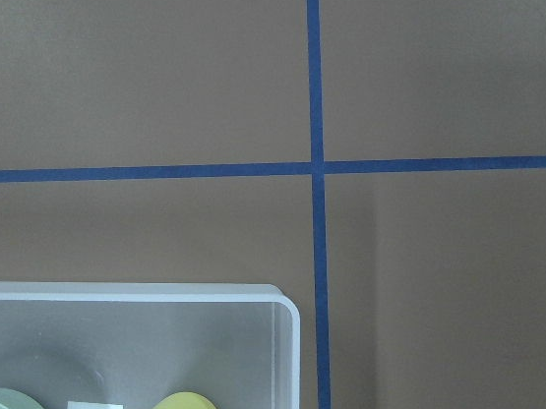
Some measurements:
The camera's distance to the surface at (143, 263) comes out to 36.8 cm.
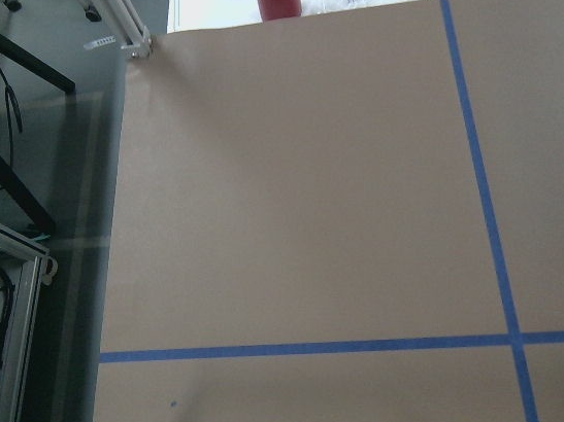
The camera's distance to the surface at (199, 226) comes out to 52.1 cm.
